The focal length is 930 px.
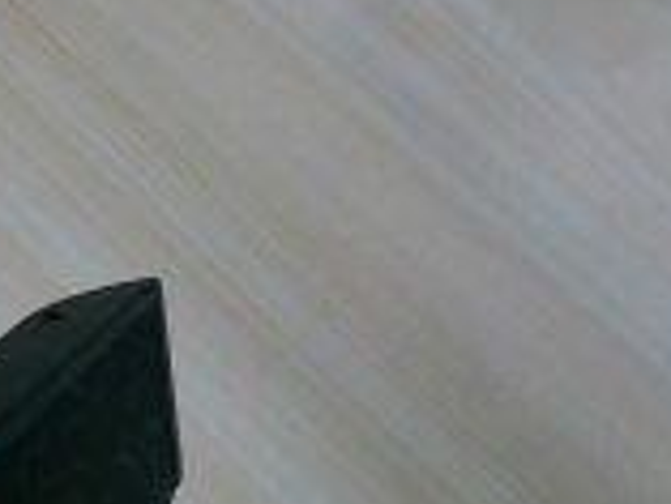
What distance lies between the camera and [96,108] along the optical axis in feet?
0.812

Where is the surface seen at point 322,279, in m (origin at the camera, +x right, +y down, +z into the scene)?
(-0.002, 0.007, 0.225)

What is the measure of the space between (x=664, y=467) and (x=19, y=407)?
0.164m

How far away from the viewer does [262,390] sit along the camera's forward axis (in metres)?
0.218

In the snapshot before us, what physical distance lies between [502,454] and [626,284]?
5.0cm

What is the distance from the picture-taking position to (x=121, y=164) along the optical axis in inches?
9.51

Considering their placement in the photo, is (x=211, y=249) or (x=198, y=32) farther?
(x=198, y=32)

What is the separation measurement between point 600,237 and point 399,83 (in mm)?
65

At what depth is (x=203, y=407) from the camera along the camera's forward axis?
0.219 meters

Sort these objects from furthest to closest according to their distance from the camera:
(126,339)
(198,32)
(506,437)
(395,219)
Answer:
(198,32) > (395,219) > (506,437) > (126,339)

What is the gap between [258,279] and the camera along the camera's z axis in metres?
0.227

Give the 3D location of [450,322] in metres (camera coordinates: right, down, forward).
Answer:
(0.028, 0.017, 0.218)

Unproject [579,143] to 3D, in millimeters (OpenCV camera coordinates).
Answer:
(62, -28, 228)

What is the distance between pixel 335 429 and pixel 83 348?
0.136 meters

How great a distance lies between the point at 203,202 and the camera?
0.235m

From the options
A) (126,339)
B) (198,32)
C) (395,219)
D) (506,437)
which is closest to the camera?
(126,339)

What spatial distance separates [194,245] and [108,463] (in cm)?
15.0

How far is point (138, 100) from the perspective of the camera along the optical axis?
0.247 m

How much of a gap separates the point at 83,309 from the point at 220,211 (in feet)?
0.472

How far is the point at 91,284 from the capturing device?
233mm

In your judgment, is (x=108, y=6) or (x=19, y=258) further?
(x=108, y=6)

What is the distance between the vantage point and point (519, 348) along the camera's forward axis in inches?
8.41
